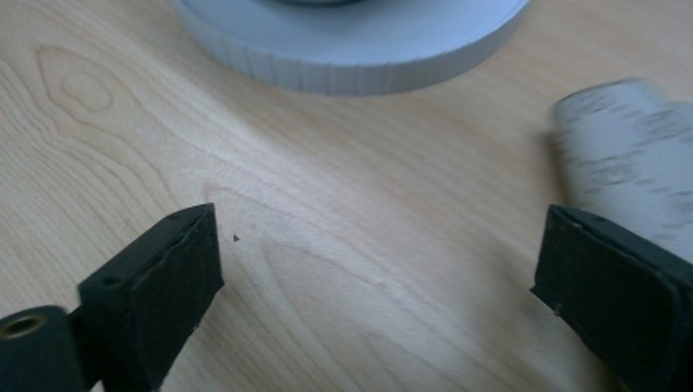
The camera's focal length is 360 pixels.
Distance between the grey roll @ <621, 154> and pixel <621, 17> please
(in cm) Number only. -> 9.7
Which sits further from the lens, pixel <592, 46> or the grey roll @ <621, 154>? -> pixel <592, 46>
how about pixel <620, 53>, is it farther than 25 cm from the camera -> nope
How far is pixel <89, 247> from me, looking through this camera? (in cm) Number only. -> 10.5
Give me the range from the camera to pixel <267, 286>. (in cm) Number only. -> 10.1
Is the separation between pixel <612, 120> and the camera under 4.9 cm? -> nope
